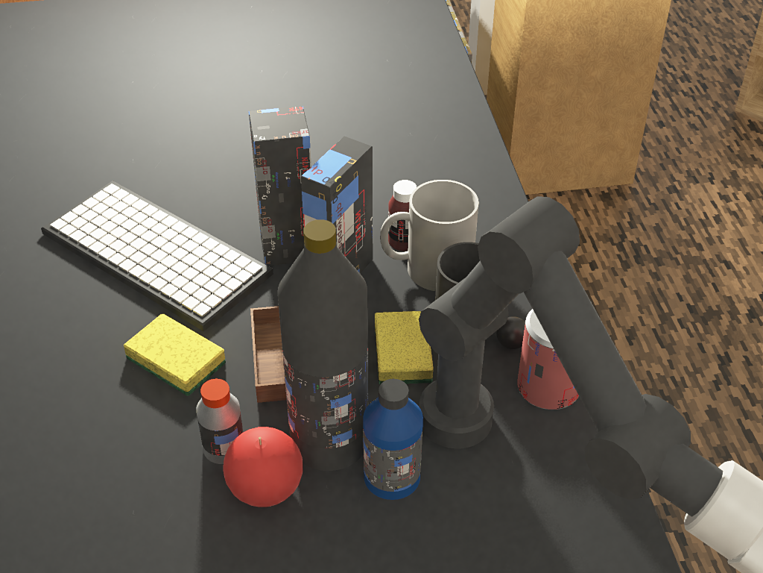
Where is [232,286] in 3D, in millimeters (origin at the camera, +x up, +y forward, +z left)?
(0, 1378, 190)

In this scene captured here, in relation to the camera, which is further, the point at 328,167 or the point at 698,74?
the point at 698,74

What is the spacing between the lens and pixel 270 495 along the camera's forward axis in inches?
43.94

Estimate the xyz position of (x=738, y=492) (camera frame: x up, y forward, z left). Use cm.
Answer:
(-17.2, 90.7, -29.8)

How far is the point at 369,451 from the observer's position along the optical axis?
1126mm

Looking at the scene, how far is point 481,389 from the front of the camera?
1.232 metres

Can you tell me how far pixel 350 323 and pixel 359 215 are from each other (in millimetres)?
329

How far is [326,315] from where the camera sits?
1.030 meters

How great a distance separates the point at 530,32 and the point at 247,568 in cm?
164.5

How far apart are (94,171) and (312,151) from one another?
318 millimetres

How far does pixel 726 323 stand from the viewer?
244.0cm

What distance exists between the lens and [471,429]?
1.193 meters

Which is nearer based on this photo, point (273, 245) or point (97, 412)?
point (97, 412)

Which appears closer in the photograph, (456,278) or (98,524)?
(98,524)

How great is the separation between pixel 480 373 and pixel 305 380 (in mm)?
198

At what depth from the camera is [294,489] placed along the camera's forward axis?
1.137m

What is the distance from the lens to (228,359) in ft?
4.298
